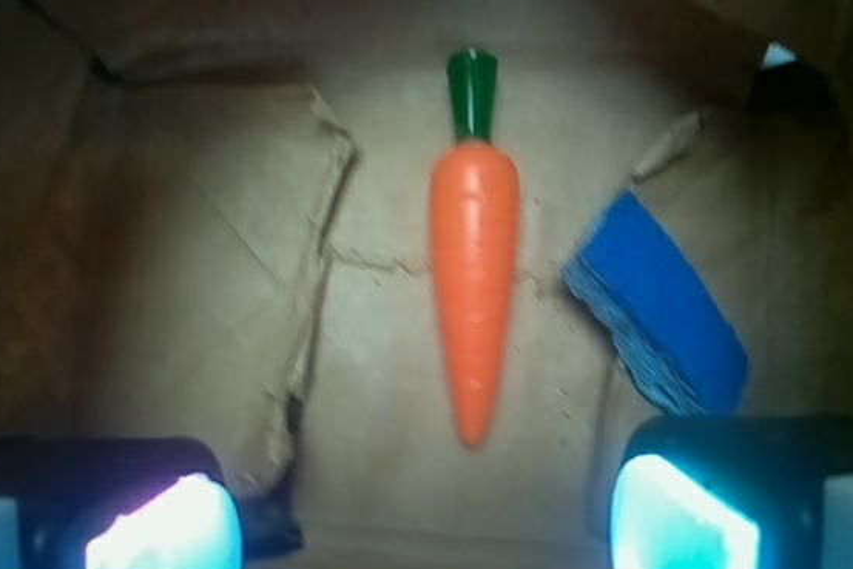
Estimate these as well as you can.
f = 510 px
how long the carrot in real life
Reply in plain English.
I'd say 5.1 inches.

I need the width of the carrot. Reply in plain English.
Looks like 1.1 inches.

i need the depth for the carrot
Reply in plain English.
Depth: 6.2 inches.

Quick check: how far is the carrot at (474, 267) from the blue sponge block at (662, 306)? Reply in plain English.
Looks like 2.2 inches.

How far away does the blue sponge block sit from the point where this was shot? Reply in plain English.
Estimated at 5.8 inches.

